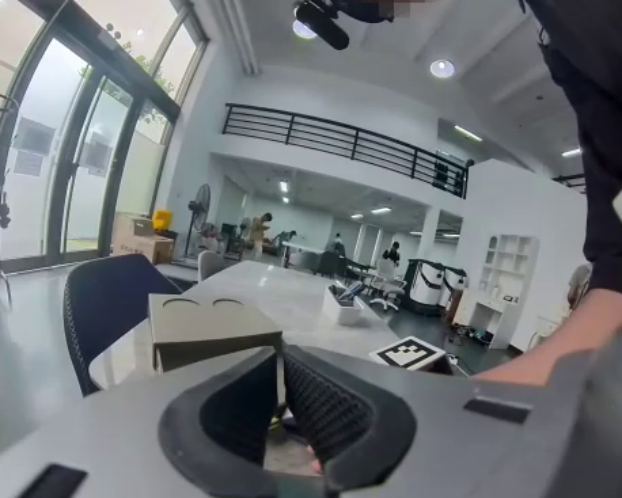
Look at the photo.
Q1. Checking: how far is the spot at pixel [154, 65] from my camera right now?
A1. 1.75 meters

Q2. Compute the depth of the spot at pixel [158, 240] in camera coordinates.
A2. 2.14 meters

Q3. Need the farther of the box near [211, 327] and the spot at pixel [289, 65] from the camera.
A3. the spot at pixel [289, 65]

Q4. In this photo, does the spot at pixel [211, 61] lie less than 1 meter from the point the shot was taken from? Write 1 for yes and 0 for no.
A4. 0

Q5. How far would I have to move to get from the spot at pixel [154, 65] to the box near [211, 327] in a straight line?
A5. 3.74 meters

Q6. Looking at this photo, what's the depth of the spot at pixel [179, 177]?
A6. 3.01 meters

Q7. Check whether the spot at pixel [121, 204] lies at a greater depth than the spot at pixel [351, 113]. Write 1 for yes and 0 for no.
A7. 0

